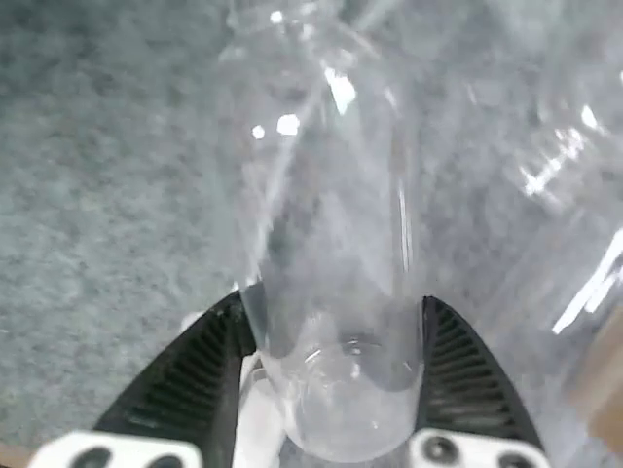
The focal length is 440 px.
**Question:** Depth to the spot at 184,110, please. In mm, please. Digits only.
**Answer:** 113

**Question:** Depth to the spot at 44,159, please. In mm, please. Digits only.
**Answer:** 113

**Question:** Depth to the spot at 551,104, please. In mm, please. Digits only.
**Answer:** 124

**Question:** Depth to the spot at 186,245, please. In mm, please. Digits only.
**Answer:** 125

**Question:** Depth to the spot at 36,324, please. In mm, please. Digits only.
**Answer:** 129

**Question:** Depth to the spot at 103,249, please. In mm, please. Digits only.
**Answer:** 123

